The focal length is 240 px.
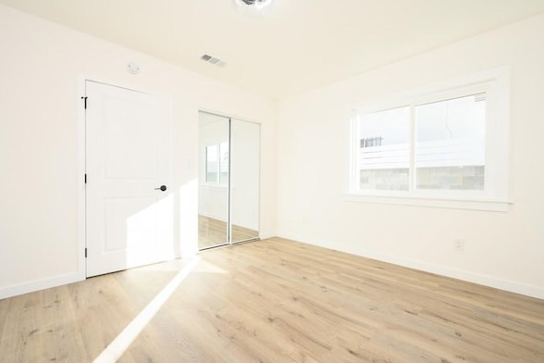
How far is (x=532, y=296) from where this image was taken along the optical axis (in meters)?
2.29

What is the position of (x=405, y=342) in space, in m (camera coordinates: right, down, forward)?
(0.92, 1.10, 1.64)

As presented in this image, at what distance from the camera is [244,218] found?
4.49 m

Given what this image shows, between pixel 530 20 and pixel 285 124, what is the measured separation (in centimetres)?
329

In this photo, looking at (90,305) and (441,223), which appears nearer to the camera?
(90,305)

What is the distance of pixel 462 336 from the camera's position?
1.71m

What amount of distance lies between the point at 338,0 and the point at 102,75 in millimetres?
2620

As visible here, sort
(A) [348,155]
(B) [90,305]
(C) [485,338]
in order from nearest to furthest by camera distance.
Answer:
(C) [485,338], (B) [90,305], (A) [348,155]

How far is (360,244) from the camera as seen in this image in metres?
3.55

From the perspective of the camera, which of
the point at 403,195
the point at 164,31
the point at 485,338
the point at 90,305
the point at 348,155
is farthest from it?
the point at 348,155

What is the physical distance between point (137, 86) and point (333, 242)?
11.6ft

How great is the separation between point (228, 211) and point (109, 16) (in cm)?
290

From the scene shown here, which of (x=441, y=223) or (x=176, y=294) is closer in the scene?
(x=176, y=294)

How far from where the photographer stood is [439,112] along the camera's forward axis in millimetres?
2957

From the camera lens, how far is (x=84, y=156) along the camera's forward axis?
2.61 meters

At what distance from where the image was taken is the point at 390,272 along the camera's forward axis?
9.49 ft

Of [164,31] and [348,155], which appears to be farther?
[348,155]

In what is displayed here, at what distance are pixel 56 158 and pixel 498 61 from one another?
4.67 metres

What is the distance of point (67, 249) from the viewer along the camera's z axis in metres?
2.53

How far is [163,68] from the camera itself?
126 inches

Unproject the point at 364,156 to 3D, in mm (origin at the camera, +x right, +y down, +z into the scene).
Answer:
(1408, -376, 3649)

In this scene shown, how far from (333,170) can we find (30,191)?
12.1 feet

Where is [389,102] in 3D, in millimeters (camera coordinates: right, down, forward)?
(1615, -1092, 3287)
